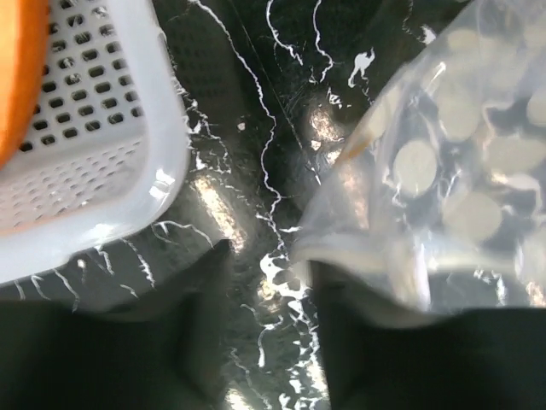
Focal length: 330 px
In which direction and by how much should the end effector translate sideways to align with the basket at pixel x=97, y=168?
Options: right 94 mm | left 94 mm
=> left 94 mm
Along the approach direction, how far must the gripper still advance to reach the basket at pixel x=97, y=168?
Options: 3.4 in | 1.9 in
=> 1.9 in
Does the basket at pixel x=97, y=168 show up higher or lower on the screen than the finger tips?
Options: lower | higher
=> higher
